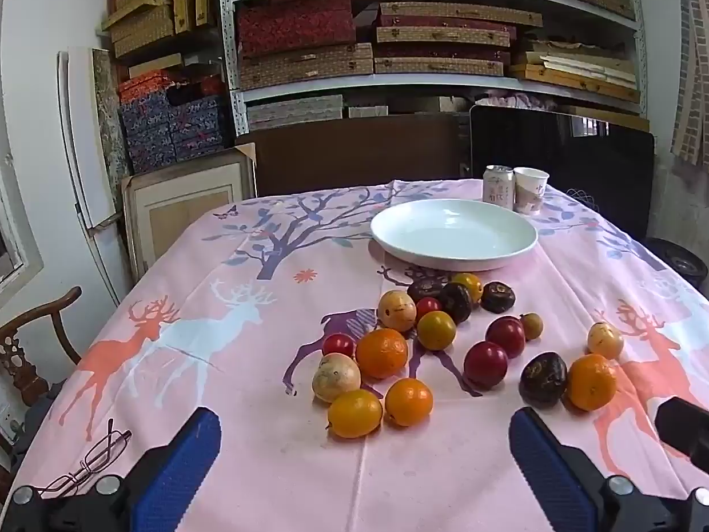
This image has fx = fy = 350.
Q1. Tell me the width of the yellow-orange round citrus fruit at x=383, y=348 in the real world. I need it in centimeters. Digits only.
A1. 4.4

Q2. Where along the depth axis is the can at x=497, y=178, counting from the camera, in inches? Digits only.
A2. 23.5

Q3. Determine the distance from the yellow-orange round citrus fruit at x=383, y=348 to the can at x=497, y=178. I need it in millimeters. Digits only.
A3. 477

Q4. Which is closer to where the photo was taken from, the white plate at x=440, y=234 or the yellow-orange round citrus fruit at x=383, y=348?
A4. yellow-orange round citrus fruit

